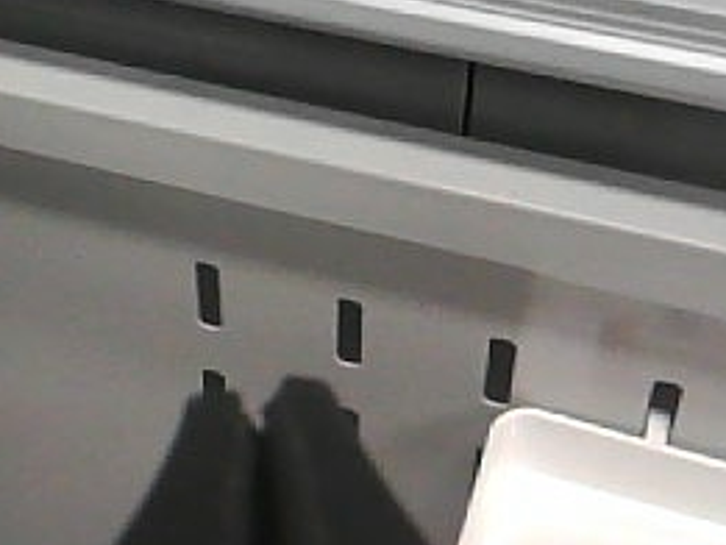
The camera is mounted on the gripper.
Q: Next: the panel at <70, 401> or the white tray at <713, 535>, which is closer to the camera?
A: In the depth comparison of the panel at <70, 401> and the white tray at <713, 535>, the closer one is the white tray.
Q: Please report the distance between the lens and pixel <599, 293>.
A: The z-distance from the camera to pixel <599, 293> is 33.1 cm.
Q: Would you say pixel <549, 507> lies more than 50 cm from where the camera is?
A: no
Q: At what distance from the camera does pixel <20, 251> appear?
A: The camera sees pixel <20, 251> at a depth of 38.4 cm.
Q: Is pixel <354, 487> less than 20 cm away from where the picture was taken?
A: yes
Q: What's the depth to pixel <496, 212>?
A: Seen from the camera, pixel <496, 212> lies at a depth of 30.7 cm.
